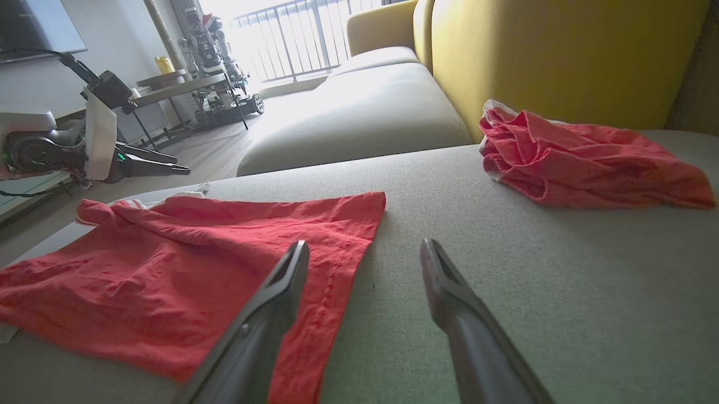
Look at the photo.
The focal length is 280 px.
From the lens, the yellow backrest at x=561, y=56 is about 17.2 inches away.
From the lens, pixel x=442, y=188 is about 11.8 inches away.
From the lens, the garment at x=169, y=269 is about 9.7 inches away.
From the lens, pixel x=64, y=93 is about 82.9 inches away.
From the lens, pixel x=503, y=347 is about 2.5 inches away.
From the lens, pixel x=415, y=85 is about 35.5 inches away.
